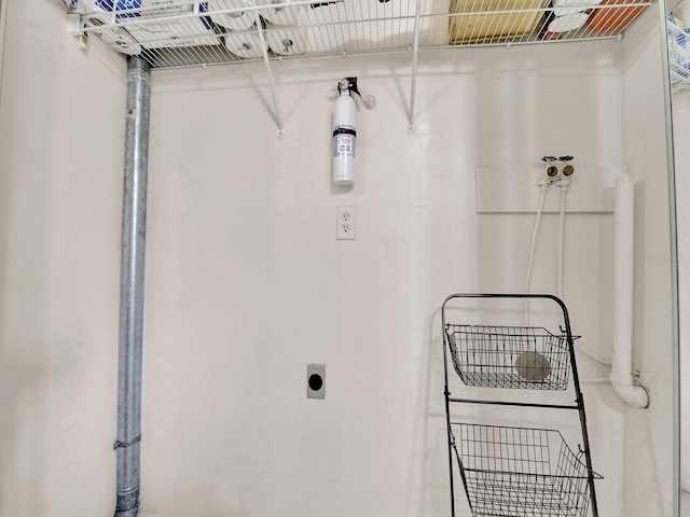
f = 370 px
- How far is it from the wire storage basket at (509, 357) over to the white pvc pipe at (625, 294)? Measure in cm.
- 38.1 cm.
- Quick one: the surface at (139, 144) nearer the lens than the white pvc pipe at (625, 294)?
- No.
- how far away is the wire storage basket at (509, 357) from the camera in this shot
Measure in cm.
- 120.8 cm.
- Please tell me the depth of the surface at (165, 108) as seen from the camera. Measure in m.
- 1.390 m.
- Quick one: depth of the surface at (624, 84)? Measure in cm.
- 118.4 cm.
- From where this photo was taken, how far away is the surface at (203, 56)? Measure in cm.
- 137.4 cm.
